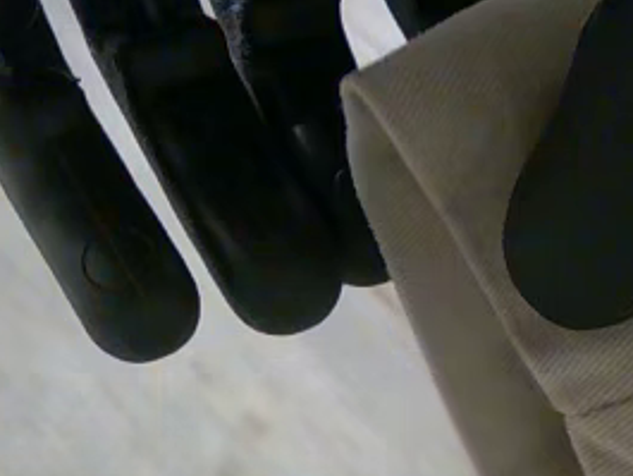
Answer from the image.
Q: What is the distance between point column 163, row 446 and point column 206, row 450, measured point to point, in millimetres? No need to be exact. Leave out the unit.
A: 33
Q: Quick one: depth of point column 108, row 388, in millimetres? No need to be exact. Leave out the unit.
A: 687
Q: Along the viewing direction, how far away is point column 1, row 436, in millimetres? No need to be exact. Leave out the unit.
A: 688
Q: At what distance from the camera does point column 29, row 388 appear, in millimetres? No need to be exact. Leave out the unit.
A: 708
Q: Please determine how far apart point column 108, row 388 and point column 335, row 357 are. Measure in millimetres. No need to be exact. Leave out the unit.
A: 170
Q: How far is point column 335, row 357 from me, looking through this camera, in millimetres? No need to be exact. Leave out the unit.
A: 649
Q: Does point column 206, row 450 fall at a range of less than 290 mm from the camera?
A: no
